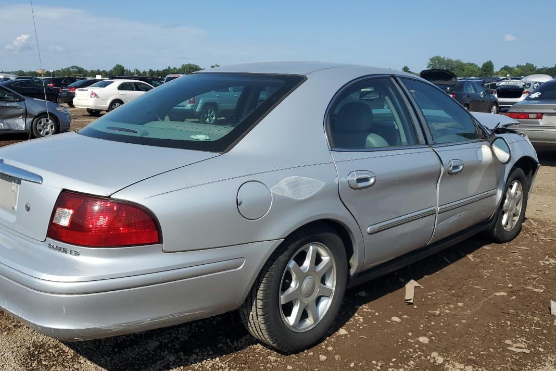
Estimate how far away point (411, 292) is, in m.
3.69
